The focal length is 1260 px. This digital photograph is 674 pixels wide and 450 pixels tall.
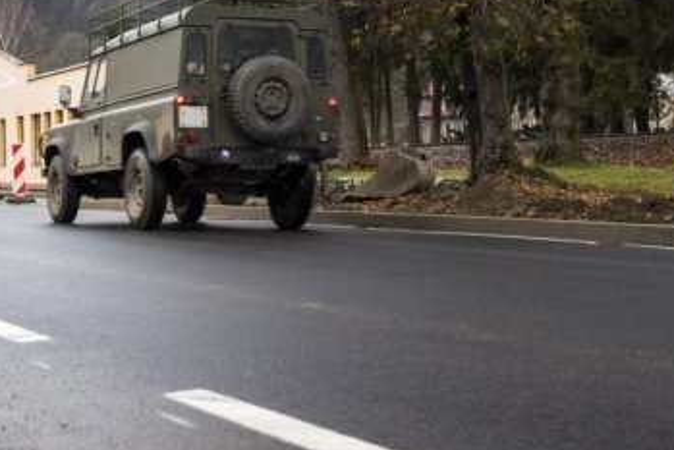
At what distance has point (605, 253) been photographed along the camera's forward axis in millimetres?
11764

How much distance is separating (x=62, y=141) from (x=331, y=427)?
13.8m

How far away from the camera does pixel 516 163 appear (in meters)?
18.4

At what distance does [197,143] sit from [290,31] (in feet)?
6.36

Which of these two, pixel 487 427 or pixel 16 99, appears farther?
pixel 16 99

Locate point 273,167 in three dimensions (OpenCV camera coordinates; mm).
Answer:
(-746, -678, 14711)

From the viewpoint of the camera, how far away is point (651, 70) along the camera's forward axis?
38.8m

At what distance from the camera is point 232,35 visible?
1476cm

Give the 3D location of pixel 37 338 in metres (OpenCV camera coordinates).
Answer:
(-1.52, 0.58, 6.31)

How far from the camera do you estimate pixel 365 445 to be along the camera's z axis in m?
4.02

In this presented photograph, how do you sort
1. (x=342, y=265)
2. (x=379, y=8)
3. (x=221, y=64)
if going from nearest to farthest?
(x=342, y=265)
(x=221, y=64)
(x=379, y=8)

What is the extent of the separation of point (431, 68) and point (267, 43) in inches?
1123

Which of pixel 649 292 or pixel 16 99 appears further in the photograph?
pixel 16 99

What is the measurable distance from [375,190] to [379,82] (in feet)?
119

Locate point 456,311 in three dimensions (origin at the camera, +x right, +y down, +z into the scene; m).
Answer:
(0.68, 0.49, 7.36)

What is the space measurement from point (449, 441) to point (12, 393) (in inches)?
72.3

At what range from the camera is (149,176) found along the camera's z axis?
1487 cm

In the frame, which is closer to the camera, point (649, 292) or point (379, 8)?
point (649, 292)

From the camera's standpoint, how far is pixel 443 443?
13.4ft

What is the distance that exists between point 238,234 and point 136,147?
186cm

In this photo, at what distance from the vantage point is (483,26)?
56.1 ft

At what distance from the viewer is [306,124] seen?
14.9 meters

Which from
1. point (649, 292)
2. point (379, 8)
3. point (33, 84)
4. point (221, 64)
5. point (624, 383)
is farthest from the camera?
point (33, 84)
